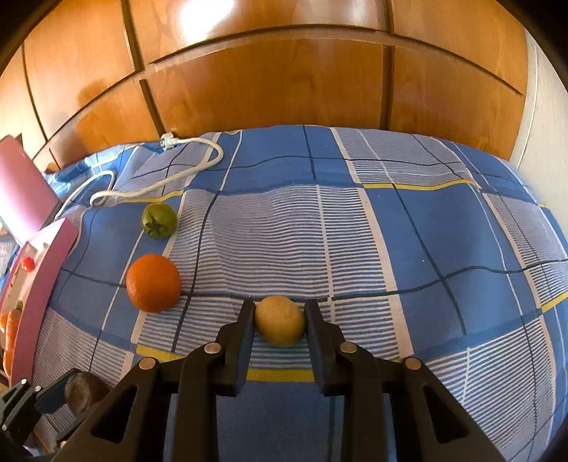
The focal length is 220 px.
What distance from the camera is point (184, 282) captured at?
14.4cm

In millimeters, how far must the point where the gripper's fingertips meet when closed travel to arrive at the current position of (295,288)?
15

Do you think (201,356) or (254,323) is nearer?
(201,356)

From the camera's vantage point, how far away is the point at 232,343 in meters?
0.083

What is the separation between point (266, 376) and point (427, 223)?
16.6 centimetres

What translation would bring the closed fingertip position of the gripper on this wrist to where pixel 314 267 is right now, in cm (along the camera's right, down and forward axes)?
(2.2, -2.4, 1.1)

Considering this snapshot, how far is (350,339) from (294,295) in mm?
43

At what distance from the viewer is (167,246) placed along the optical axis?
168mm

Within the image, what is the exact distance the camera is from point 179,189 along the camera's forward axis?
0.210m

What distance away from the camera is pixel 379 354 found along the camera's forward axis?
99 millimetres

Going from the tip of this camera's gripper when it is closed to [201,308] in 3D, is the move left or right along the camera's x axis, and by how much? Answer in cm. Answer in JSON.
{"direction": "left", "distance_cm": 5.1}

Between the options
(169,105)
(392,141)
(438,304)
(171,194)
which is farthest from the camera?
(169,105)

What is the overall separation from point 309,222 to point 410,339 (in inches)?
4.30

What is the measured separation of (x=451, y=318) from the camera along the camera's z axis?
93mm

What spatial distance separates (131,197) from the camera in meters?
0.196

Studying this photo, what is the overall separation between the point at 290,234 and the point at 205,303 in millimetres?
77

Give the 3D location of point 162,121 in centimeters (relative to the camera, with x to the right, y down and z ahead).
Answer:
(-20.6, -22.4, 29.9)

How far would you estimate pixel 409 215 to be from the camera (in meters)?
0.159

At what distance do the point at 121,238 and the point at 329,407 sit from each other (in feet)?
0.745

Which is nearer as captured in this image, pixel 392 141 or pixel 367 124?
pixel 392 141

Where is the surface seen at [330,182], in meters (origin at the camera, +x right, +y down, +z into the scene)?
(0.048, -0.060, 0.193)

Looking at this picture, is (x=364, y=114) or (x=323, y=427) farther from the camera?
(x=364, y=114)

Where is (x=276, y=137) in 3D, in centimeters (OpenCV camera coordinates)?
(-0.3, -14.7, 26.3)

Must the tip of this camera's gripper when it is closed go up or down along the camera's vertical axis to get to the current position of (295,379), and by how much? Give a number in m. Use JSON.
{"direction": "down", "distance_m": 0.031}

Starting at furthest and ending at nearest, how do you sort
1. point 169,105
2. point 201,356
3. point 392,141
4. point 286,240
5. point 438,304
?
point 169,105 > point 392,141 > point 286,240 > point 438,304 > point 201,356

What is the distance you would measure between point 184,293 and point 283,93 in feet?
0.995

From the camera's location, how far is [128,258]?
16.5 cm
